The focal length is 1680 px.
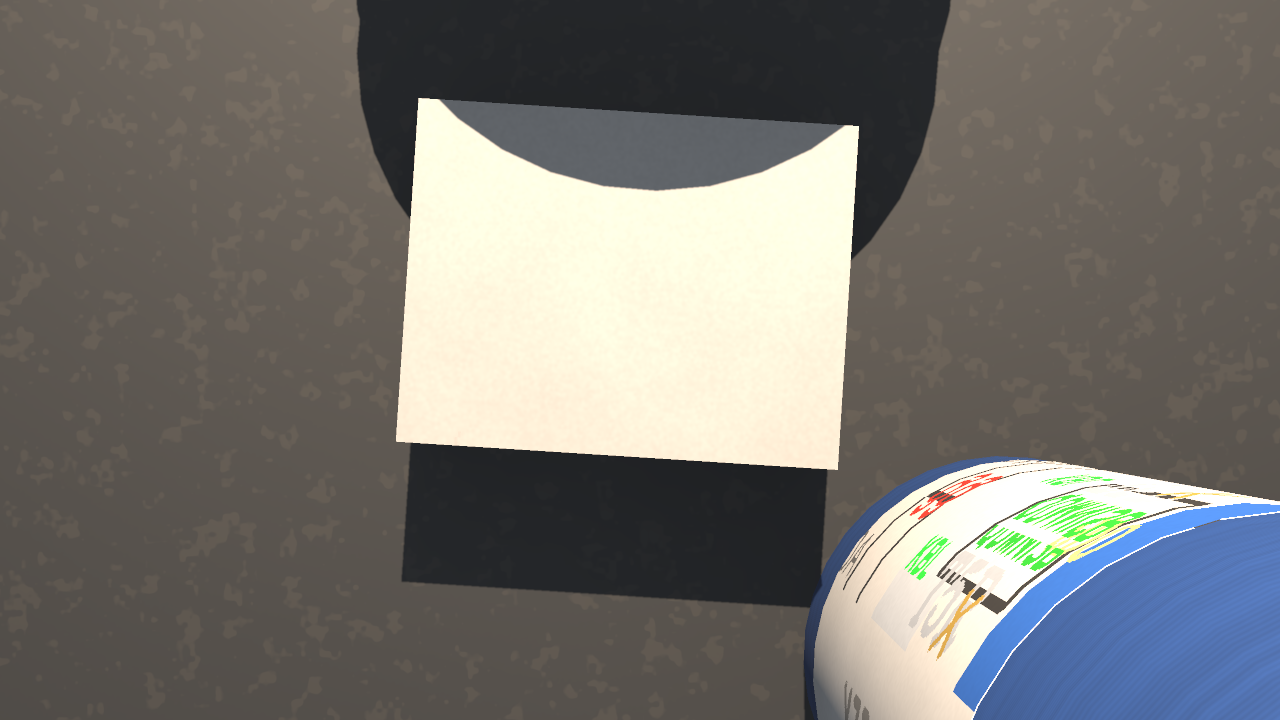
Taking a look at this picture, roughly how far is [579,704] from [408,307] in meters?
0.069

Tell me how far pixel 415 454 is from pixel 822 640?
6.8 cm

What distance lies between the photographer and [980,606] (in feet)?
0.523

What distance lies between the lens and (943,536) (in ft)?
0.647

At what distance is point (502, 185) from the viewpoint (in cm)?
22.8

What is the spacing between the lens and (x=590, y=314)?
22.7 centimetres

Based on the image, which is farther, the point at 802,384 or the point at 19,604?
the point at 19,604

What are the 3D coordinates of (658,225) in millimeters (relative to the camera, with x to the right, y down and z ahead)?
(3, -18, 228)

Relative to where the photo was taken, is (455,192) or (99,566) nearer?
(455,192)

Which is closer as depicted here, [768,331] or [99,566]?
[768,331]

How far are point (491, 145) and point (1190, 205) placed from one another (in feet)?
0.354

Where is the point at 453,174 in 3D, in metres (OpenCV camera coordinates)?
(-0.025, -0.025, 0.228)

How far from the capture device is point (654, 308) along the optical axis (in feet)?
0.746

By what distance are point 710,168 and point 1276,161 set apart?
92 mm

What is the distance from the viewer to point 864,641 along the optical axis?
20.0 cm

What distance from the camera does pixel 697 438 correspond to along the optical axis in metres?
0.227

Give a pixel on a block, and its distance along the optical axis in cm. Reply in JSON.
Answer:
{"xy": [627, 284], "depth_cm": 22.7}

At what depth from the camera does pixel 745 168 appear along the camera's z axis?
0.228 metres
